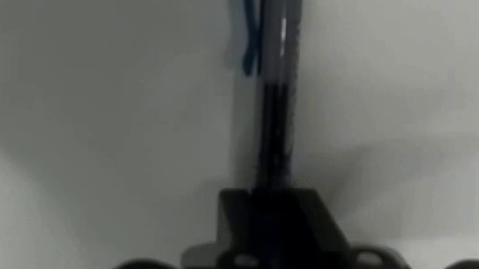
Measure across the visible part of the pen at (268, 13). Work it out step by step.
Real size ≈ 1.4 cm
Edge pixels: (245, 12), (301, 16)
Apparent size = sqrt((301 - 245)^2 + (16 - 12)^2) = 56 px
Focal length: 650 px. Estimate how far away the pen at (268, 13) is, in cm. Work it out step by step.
Depth = focal length * real size / apparent size = 650 * 1.4 / 56 = 16.2 cm
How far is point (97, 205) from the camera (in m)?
0.183
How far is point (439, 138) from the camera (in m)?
0.173
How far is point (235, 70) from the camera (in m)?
0.170
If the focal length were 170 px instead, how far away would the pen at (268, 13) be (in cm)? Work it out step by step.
Depth = focal length * real size / apparent size = 170 * 1.4 / 56 = 4.2 cm
